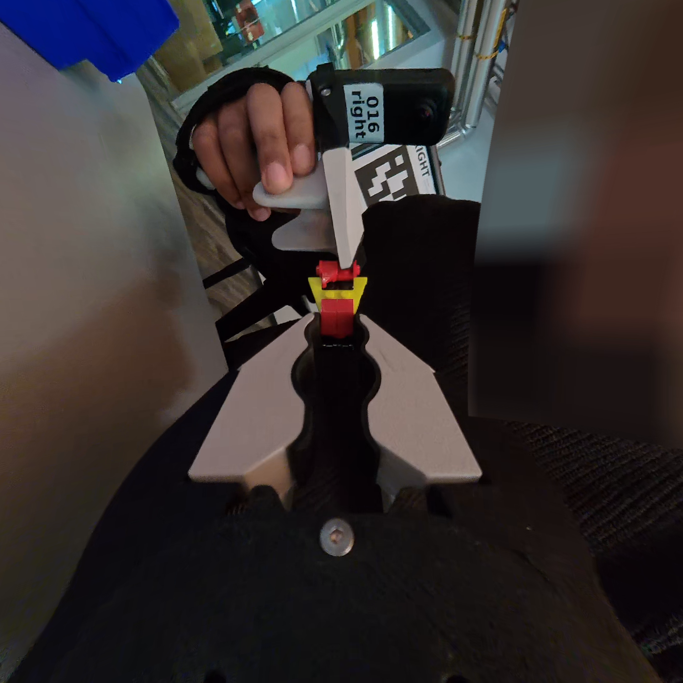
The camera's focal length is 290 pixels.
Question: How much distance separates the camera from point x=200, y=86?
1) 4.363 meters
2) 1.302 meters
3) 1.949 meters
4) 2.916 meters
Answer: 4

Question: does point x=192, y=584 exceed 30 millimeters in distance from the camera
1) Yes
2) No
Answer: 1

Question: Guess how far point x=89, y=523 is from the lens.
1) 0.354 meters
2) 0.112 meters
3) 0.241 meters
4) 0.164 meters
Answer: 2

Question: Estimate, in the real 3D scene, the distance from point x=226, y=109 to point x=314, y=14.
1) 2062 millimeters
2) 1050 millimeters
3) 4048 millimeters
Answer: 3

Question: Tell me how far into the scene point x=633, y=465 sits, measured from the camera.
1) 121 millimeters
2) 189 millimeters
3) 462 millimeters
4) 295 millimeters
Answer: 2

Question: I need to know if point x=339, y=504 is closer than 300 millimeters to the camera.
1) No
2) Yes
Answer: 2

